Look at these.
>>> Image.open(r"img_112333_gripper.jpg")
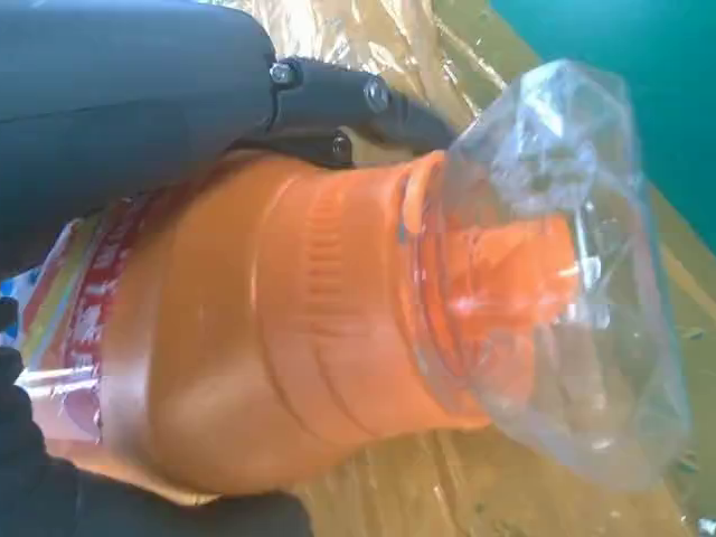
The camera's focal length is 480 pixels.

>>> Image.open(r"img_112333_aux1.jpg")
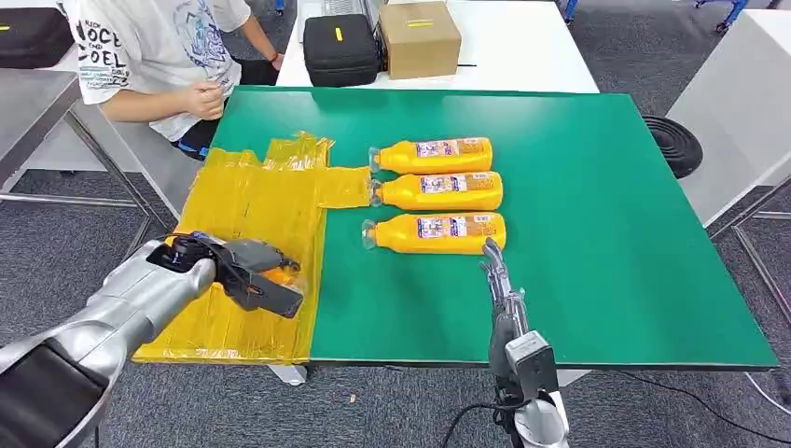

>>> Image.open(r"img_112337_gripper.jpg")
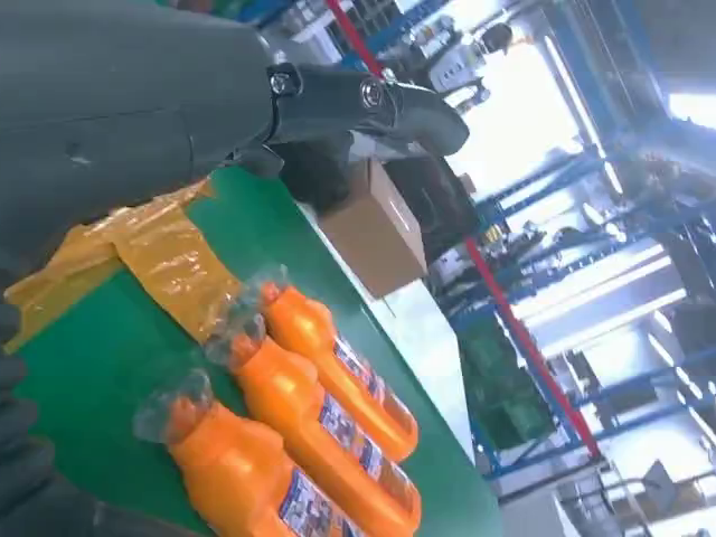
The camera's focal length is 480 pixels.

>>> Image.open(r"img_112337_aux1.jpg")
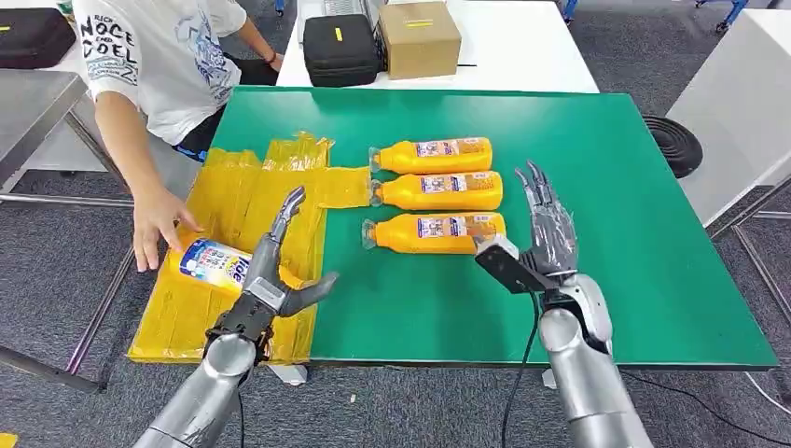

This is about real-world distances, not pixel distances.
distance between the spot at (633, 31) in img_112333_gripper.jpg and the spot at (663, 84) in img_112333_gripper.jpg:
1 inch
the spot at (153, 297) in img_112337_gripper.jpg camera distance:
17 inches
